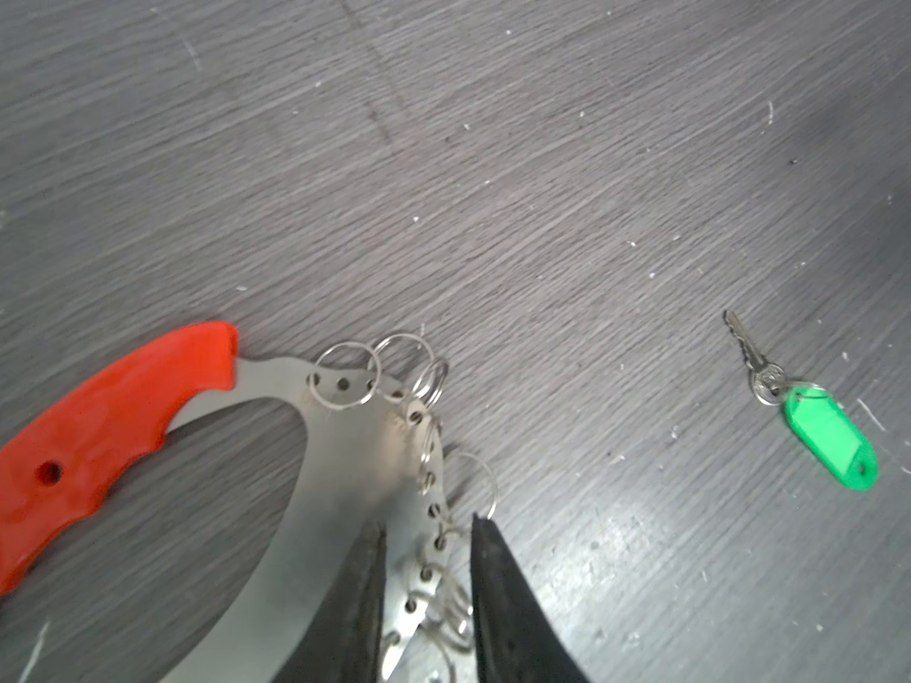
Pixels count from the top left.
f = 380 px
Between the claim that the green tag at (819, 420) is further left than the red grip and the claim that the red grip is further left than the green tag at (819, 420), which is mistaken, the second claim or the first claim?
The first claim

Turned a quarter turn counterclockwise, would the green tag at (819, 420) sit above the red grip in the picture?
Yes

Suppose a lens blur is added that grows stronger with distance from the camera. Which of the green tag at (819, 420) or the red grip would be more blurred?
The green tag

